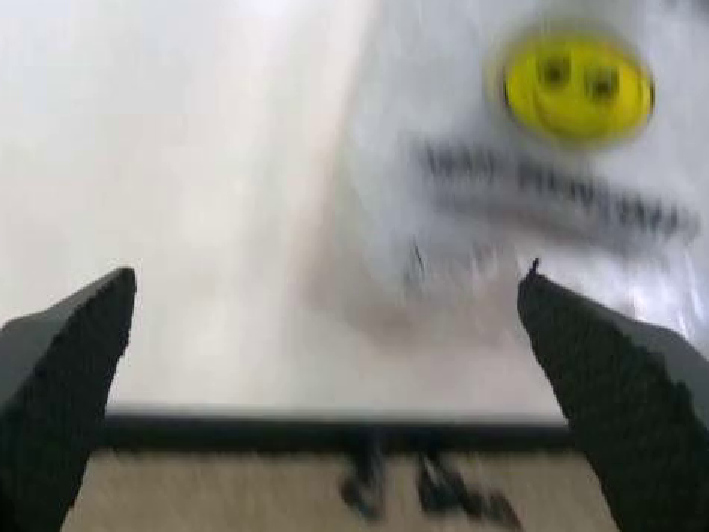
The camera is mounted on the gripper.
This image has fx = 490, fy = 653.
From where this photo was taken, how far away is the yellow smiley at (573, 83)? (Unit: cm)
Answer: 36.0 cm
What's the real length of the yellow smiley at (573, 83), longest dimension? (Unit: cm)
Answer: 10.5 cm
